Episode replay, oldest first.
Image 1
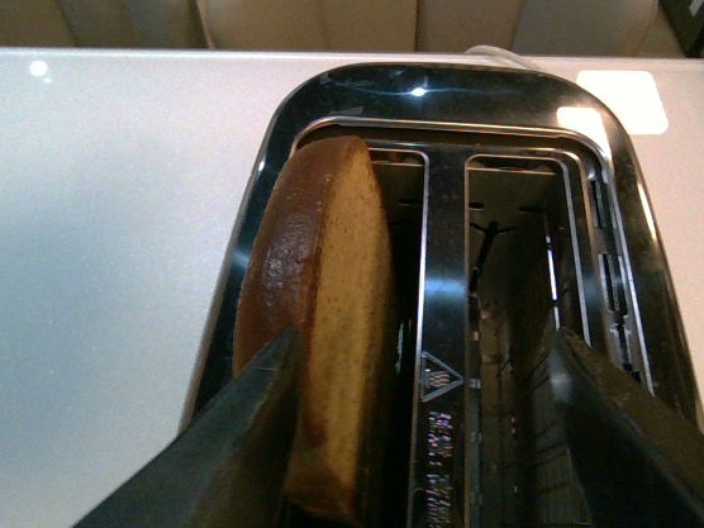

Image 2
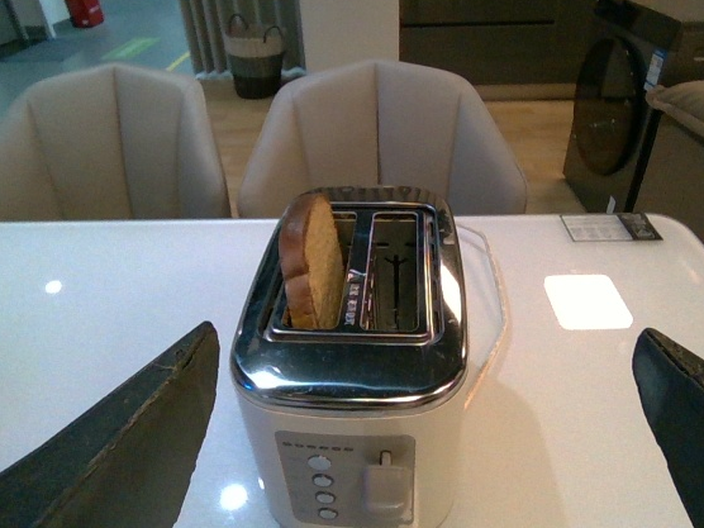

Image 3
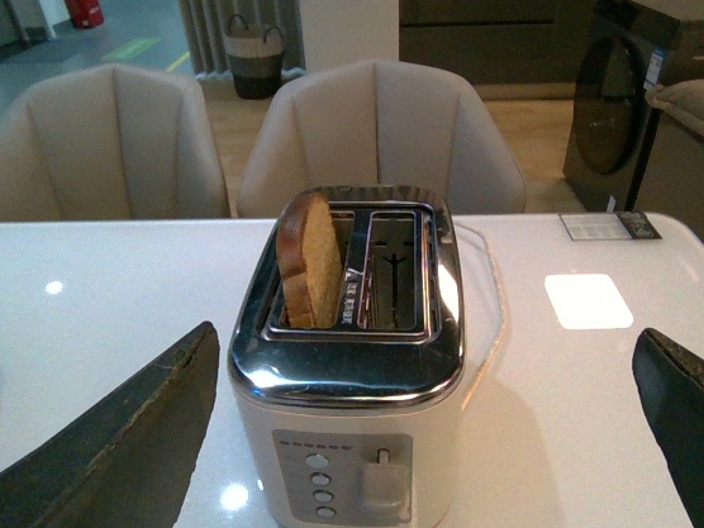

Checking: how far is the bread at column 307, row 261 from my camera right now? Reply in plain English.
The camera is separated from the bread at column 307, row 261 by 341mm.
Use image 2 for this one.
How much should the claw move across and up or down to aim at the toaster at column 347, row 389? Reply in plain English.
Lining up the fingers on the toaster at column 347, row 389 means moving them 29mm to the left and 149mm down.
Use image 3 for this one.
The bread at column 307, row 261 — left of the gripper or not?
yep
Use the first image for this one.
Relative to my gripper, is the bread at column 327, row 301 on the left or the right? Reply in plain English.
To bring the tool in line with the bread at column 327, row 301, nudge it left.
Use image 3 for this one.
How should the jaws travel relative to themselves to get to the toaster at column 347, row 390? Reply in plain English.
Getting the fingertips onto the toaster at column 347, row 390 requires moving 29mm to the left, 149mm down and 123mm forward.
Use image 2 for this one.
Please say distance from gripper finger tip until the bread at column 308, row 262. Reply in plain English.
The separation between the fingertips and the bread at column 308, row 262 measures 243mm.
